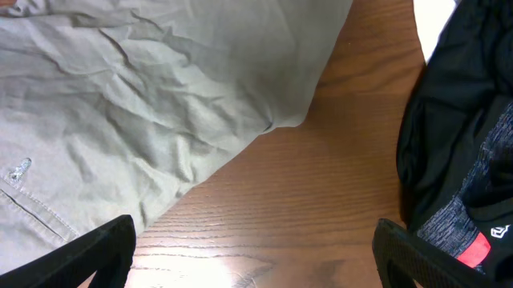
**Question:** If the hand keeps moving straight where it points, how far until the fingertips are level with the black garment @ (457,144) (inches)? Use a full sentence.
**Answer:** In the pointing direction, the distance still to close between the jaws and the black garment @ (457,144) is 6.3 in.

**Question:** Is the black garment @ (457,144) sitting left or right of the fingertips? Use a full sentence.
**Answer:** With respect to the fingers, the black garment @ (457,144) is located on the right.

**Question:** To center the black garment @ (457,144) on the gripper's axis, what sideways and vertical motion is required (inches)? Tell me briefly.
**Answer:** Move 7.9 in to the right and 1.4 in down.

